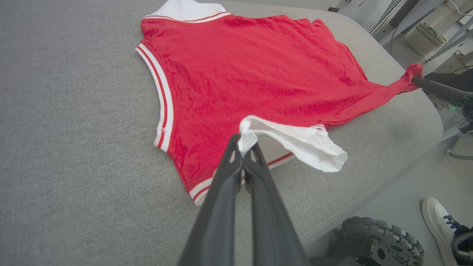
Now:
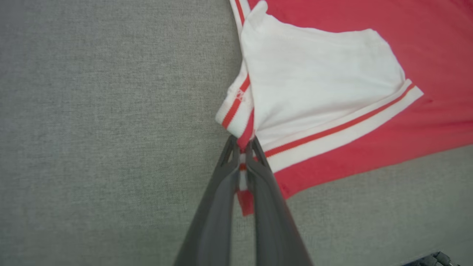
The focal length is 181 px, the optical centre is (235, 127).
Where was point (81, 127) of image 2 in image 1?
[79, 179]
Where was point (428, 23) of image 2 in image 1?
[294, 70]
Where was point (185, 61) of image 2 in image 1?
[147, 122]
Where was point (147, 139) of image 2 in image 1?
[130, 177]
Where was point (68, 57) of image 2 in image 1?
[61, 133]
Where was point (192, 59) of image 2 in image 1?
[151, 120]
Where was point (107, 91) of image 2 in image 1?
[95, 151]
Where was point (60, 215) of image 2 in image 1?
[71, 246]
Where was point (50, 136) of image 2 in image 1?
[55, 190]
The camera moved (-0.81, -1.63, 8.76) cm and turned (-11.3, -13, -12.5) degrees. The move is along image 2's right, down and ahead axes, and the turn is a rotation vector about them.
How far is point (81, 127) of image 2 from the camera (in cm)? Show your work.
Same point in image 1: (79, 179)
Lens distortion: too large to triangulate
Depth by eye ≈ 12.3 cm
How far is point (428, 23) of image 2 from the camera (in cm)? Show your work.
Same point in image 1: (294, 70)
Lens distortion: too large to triangulate
Depth by eye ≈ 18.2 cm
